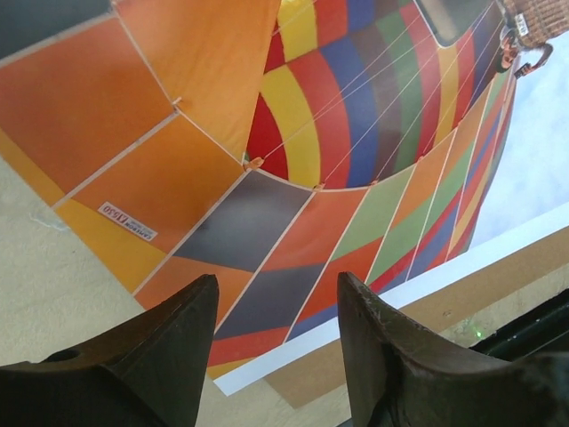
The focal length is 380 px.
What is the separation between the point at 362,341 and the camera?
0.097m

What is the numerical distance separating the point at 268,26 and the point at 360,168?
0.233ft

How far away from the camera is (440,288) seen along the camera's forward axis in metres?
0.220

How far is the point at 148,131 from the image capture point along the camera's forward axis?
0.149 meters

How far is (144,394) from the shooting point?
7.3cm

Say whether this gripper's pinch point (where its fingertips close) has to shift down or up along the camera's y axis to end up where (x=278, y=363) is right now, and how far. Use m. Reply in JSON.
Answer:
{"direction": "down", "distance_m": 0.063}

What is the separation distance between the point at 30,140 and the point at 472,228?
0.208 metres

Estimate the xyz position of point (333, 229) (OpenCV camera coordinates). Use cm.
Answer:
(2.4, 0.8, 18.7)

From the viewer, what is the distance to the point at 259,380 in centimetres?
23.1

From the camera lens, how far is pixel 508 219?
0.204 meters

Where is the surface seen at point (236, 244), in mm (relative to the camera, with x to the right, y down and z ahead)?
(-22, 14, 181)

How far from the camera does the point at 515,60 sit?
0.162 meters

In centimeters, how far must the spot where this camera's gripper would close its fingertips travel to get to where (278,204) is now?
4.1

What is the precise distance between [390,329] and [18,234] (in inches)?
6.12

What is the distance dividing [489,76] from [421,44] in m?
0.037

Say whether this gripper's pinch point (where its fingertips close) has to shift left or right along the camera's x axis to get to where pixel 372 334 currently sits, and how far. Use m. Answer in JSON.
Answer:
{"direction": "right", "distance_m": 0.023}

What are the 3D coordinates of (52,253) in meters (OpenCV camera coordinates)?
(-0.101, 0.017, 0.169)

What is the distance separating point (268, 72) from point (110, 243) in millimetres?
100

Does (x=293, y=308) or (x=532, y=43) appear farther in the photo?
(x=293, y=308)

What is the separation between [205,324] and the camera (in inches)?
4.80

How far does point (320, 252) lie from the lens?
0.192 m

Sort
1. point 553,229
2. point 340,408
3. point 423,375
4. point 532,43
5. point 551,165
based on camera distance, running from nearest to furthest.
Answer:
1. point 423,375
2. point 532,43
3. point 551,165
4. point 553,229
5. point 340,408

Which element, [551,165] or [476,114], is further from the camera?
[551,165]

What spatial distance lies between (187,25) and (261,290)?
4.89 inches

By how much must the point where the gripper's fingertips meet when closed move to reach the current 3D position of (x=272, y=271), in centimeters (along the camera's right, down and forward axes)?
(-0.4, 0.3, 4.4)

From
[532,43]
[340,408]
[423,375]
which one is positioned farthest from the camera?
[340,408]
